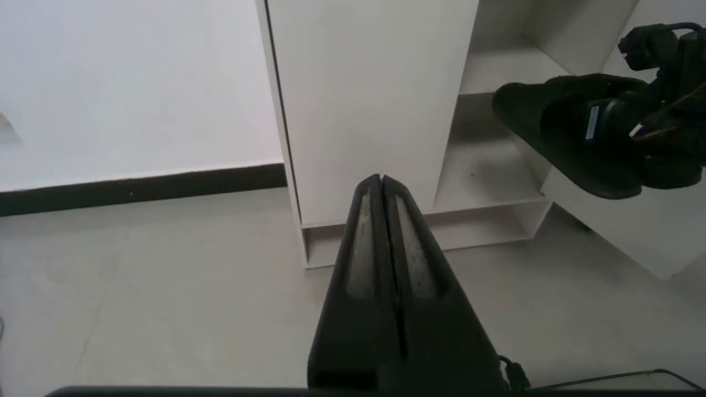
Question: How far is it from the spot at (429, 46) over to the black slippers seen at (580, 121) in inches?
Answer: 5.9 in

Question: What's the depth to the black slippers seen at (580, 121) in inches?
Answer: 11.5 in

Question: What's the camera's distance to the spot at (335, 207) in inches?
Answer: 18.6 in

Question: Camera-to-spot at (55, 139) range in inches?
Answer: 22.0 in

